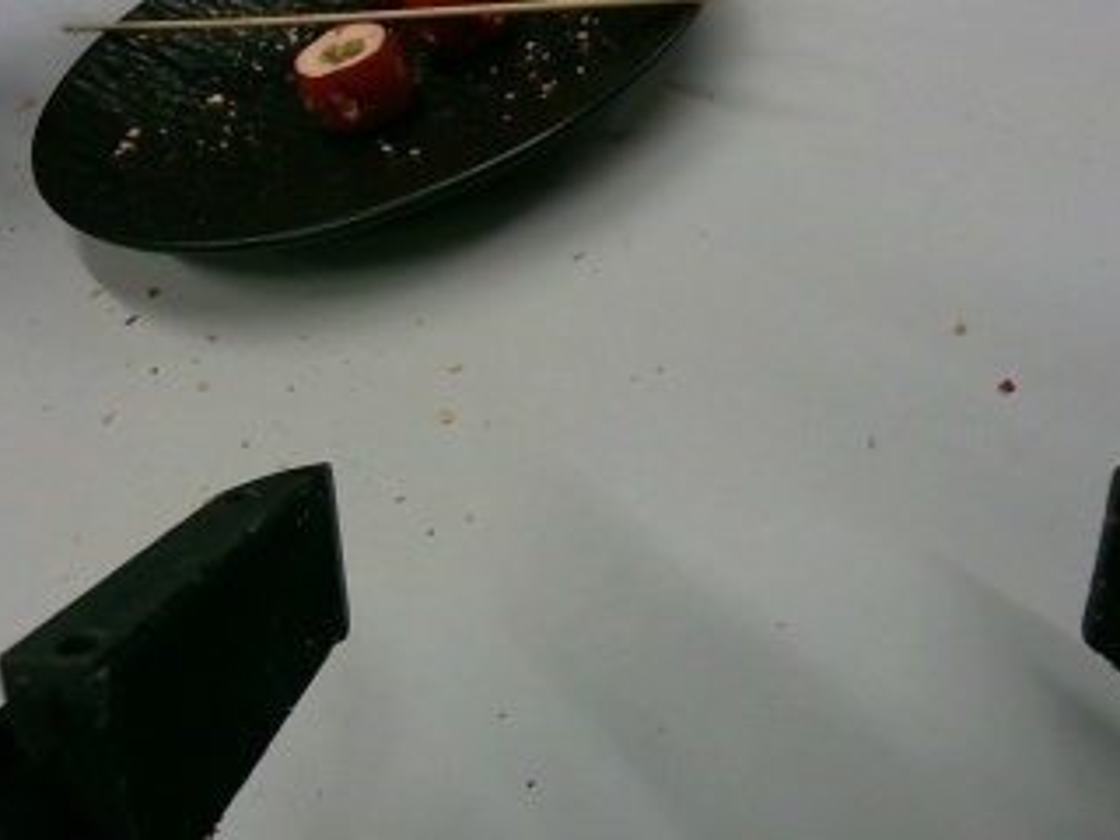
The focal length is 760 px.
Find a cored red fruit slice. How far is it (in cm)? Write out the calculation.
Position in the image: (351, 71)
Edges: (302, 97), (402, 57)
Span in the image = sqrt((402 - 302)^2 + (97 - 57)^2) = 108 px
Physical span: about 2.9 cm
Distance = focal length * physical span / span in the image = 760 * 2.9 / 108 = 20.4 cm
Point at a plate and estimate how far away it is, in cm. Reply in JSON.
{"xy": [187, 162], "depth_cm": 21.2}
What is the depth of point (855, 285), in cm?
15.6
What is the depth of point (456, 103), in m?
0.209
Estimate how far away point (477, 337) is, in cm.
16.8
